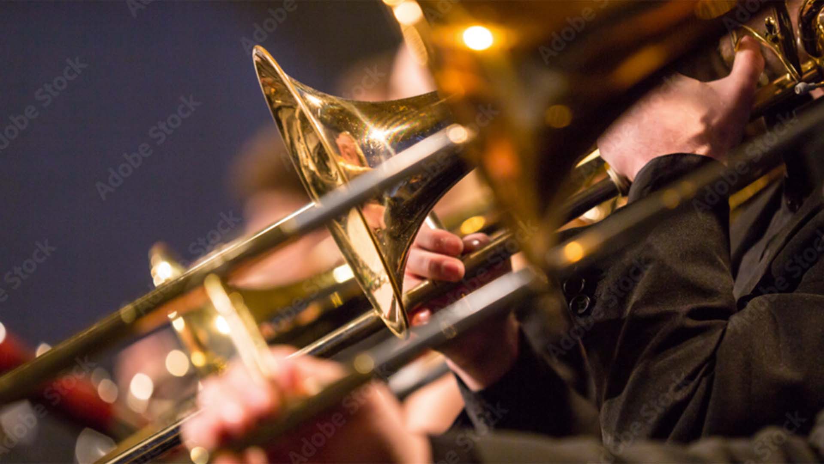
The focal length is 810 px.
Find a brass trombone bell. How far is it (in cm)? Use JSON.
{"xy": [358, 152], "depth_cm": 53.9}
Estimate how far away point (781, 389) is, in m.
0.484
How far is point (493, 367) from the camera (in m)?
0.700
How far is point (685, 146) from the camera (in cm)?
56.1
